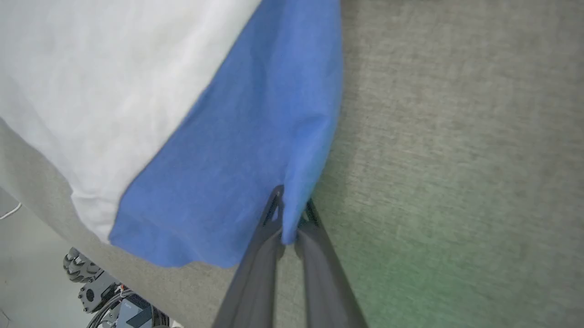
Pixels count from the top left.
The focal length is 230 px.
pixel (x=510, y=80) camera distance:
0.08 metres.
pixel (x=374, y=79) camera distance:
0.09 metres.
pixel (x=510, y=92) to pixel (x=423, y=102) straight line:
0.03 metres.
